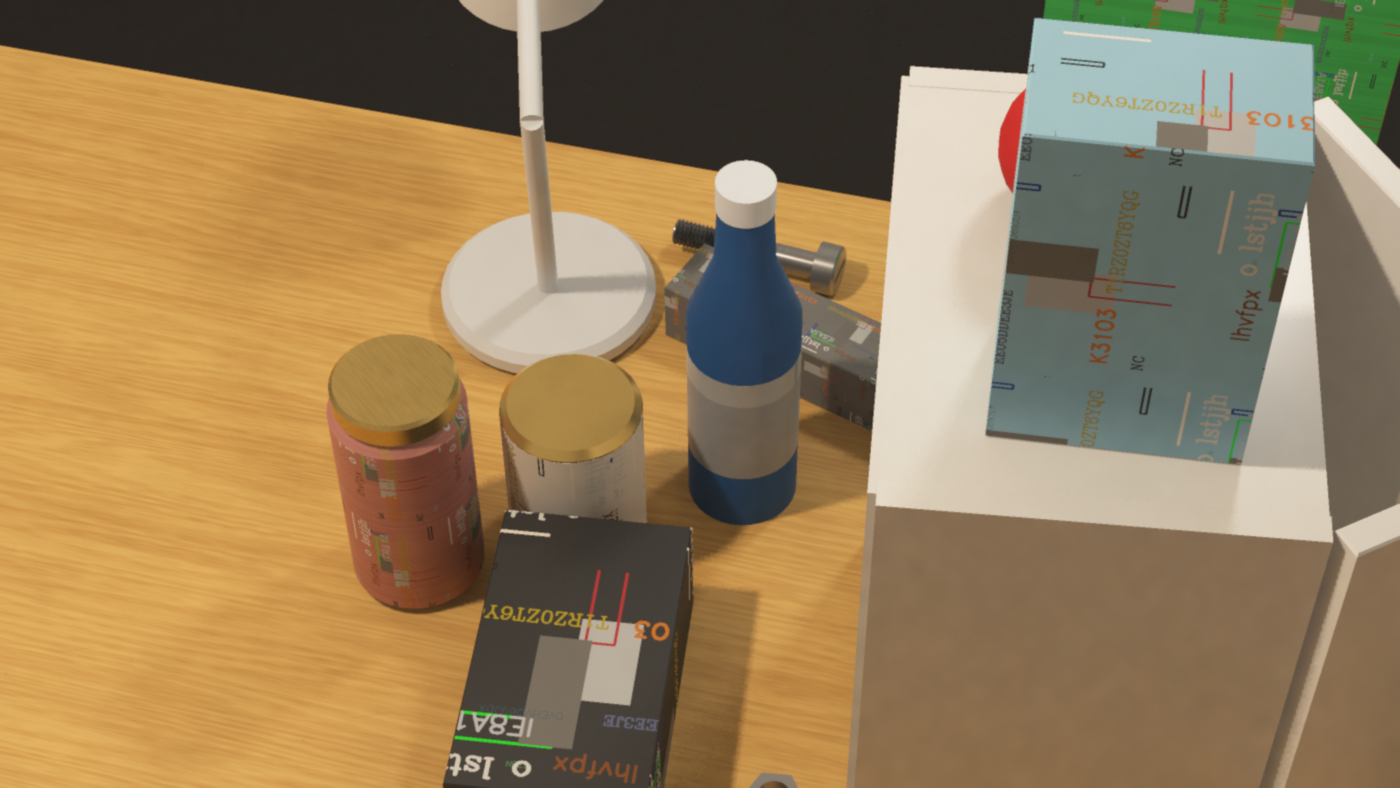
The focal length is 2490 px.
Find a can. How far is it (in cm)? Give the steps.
Position in the image: (574, 439)
Edges: (569, 354), (574, 515)
Apparent size = √((574 - 569)² + (515 - 354)²) = 161 px
Actual size ≈ 8.4 cm
Depth = focal length × actual size / apparent size = 2490 × 8.4 / 161 = 129.9 cm
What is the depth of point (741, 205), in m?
1.201
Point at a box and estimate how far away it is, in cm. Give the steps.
Position in the image: (1149, 237)
Edges: (1009, 224), (1292, 256)
Apparent size = √((1292 - 1009)² + (256 - 224)²) = 285 px
Actual size ≈ 9.9 cm
Depth = focal length × actual size / apparent size = 2490 × 9.9 / 285 = 86.5 cm
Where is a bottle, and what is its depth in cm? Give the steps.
Position in the image: (743, 359)
Edges: (686, 343), (801, 343)
Apparent size = 801 - 686 = 115 px
Actual size ≈ 5.9 cm
Depth = focal length × actual size / apparent size = 2490 × 5.9 / 115 = 127.7 cm
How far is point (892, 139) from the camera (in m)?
2.682
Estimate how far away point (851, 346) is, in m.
1.395
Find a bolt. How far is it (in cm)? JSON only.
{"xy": [792, 258], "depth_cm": 146.8}
